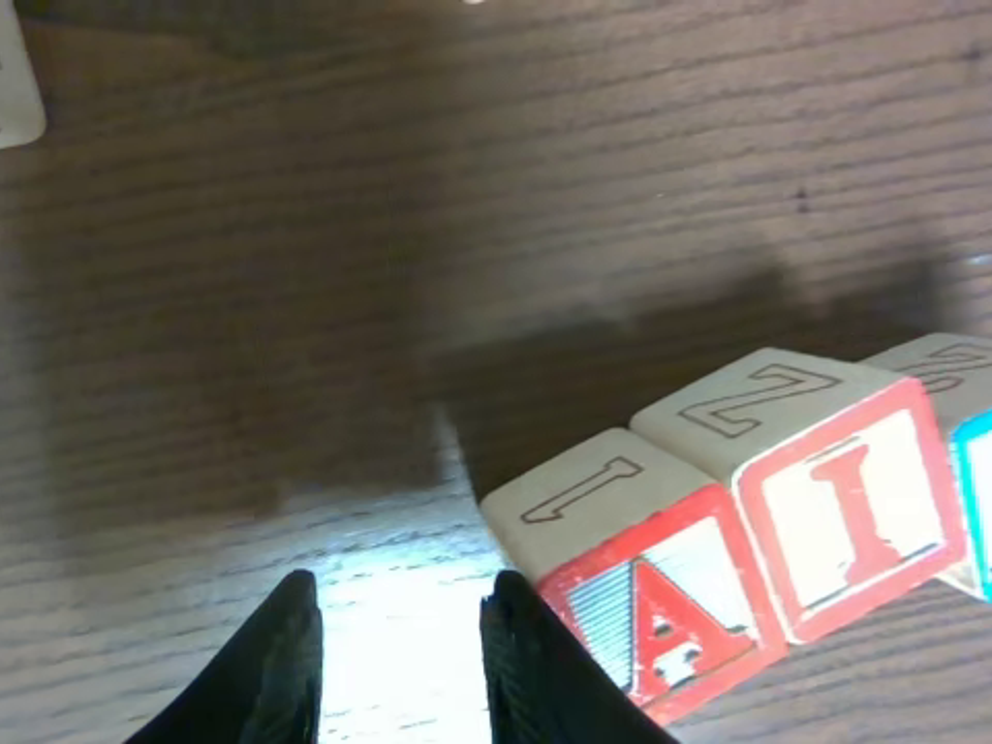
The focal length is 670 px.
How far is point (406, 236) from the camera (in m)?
0.11
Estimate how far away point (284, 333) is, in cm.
10.7
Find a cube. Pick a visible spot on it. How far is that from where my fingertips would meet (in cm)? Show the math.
Where the fingertips would meet: at (391, 611), depth ≈ 9.5 cm
Cube: at (802, 426), depth ≈ 8.9 cm
Forward = object depth - fingertip depth = 8.9 - 9.5 = -0.6 cm
Right of the fingertips ≈ 5.5 cm
Down from the fingertips ≈ -2.7 cm
Total distance = √(forward² + right² + down²) = √((-0.6)² + 5.5² + (-2.7)²) = 6.2 cm
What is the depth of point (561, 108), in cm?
10.7
